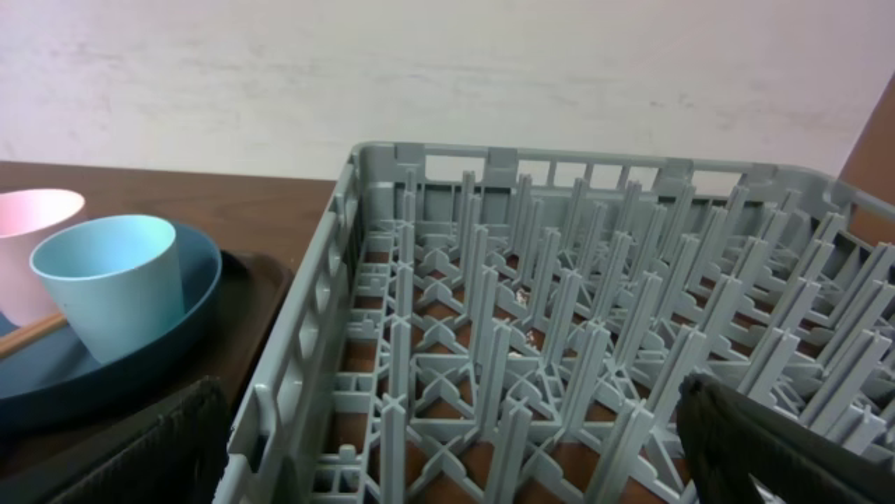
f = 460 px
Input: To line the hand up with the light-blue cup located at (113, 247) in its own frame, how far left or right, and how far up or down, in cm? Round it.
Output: 23cm left / 5cm down.
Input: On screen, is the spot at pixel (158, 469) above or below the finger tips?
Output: Below.
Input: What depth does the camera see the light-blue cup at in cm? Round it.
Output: 31cm.
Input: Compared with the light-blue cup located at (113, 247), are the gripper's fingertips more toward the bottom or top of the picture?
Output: Bottom.
